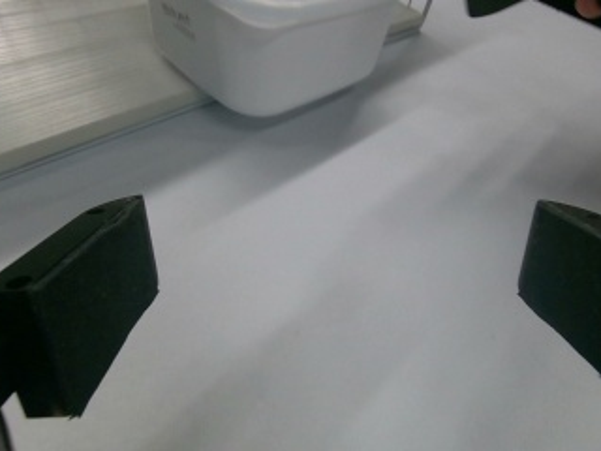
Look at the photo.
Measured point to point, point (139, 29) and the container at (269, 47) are 129 mm apart.
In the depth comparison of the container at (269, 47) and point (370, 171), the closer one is the container at (269, 47).
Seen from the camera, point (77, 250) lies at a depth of 70 mm.
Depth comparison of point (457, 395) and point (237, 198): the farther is point (237, 198).
